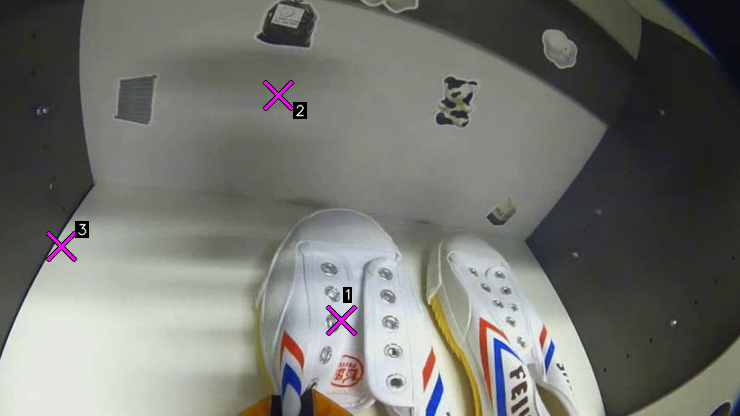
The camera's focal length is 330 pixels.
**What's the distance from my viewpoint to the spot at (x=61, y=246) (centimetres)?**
Estimated at 16 cm.

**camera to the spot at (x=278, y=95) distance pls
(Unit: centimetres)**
Close to 23 cm.

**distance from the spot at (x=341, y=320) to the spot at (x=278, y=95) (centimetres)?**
Approximately 19 cm.

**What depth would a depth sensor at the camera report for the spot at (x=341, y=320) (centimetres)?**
Estimated at 16 cm.

